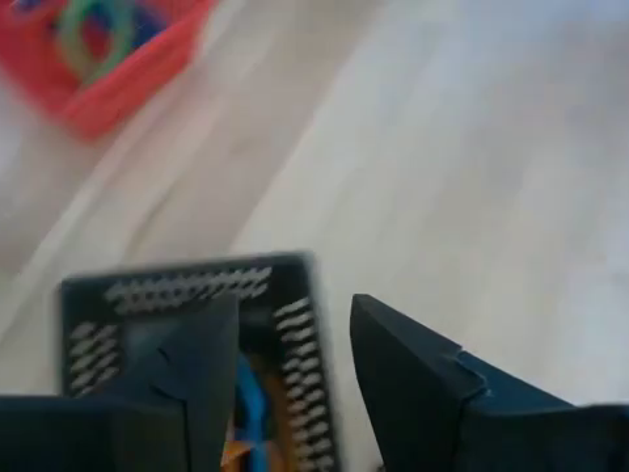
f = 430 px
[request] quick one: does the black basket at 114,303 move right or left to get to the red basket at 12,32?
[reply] left
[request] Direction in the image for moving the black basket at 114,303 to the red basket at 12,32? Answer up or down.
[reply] up
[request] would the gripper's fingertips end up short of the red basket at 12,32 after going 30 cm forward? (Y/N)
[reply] N.
